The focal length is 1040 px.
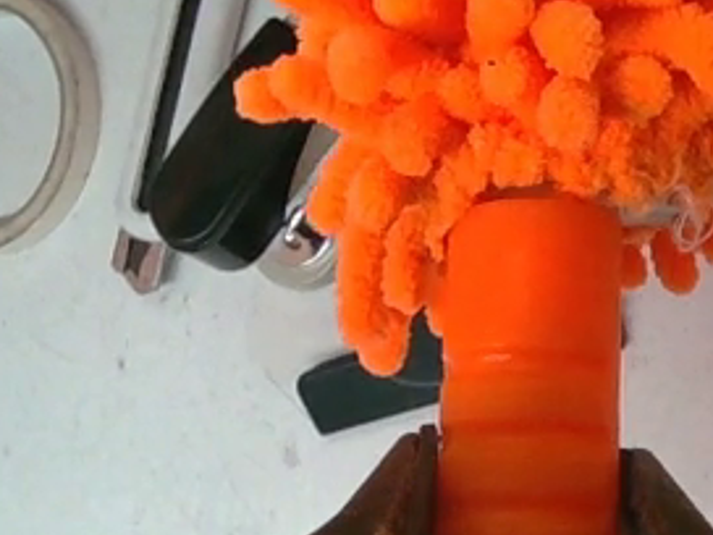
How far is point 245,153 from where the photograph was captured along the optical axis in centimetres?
27.3

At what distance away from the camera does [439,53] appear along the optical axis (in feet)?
0.441

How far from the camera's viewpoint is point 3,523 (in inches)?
15.50

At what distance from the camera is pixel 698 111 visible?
0.130m

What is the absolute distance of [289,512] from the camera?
0.329 metres

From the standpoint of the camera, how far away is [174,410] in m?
0.355

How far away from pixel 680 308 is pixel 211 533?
0.171 meters

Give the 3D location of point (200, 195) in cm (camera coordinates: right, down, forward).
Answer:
(-3.8, -1.8, 27.5)

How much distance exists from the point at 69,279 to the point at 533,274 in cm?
27.9

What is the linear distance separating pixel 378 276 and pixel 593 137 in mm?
37

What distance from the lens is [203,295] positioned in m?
0.350

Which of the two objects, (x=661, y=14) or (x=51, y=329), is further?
(x=51, y=329)

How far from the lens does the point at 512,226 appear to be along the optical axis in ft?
0.432

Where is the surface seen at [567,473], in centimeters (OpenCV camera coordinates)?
(2.5, 2.5, 12.1)

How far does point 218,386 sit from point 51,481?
0.081m

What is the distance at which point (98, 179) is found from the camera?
0.376 m

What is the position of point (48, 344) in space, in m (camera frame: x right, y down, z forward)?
(-0.105, 0.028, 0.386)

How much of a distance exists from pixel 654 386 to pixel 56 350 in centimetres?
21.5

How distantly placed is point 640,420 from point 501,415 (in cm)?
15.9
